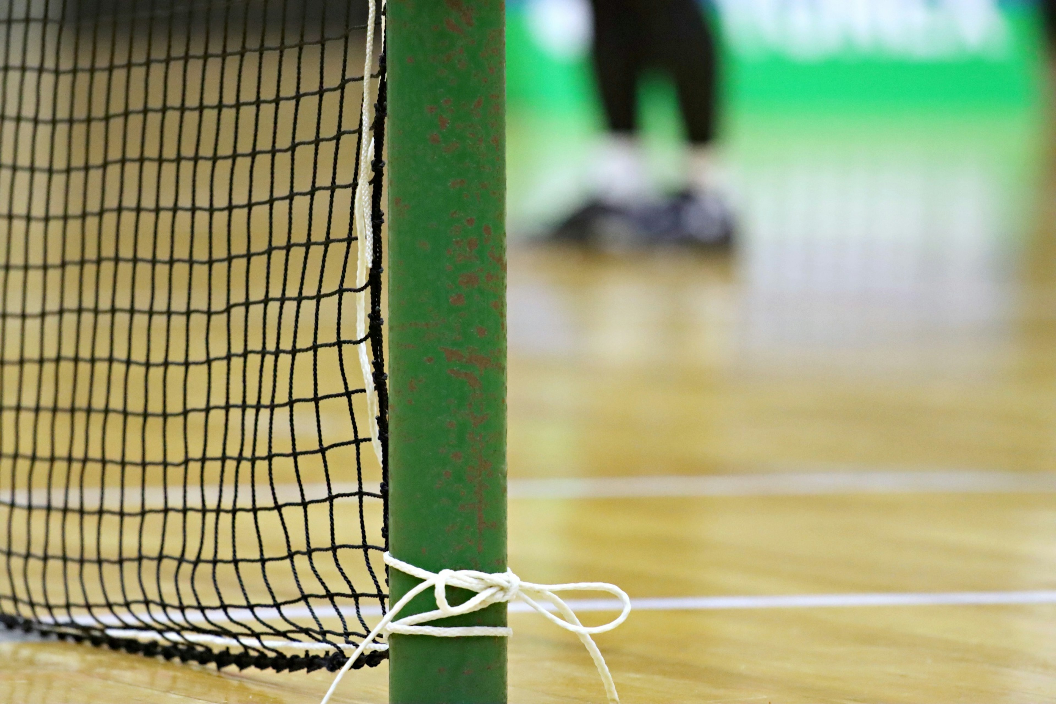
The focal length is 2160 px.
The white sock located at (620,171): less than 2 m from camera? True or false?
false
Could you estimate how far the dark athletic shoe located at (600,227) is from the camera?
4.17 m
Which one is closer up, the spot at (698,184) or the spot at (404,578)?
the spot at (404,578)
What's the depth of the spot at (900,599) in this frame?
2.22 m
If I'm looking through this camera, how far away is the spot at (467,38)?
1.98 m
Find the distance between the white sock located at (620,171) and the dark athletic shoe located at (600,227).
0.12 m
